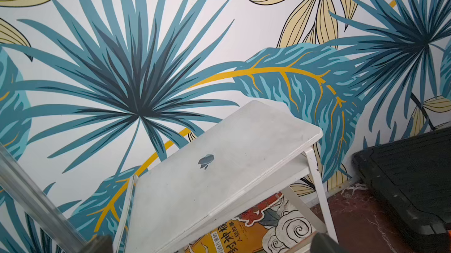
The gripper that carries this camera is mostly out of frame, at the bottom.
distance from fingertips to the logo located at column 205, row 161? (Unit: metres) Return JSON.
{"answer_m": 0.260}

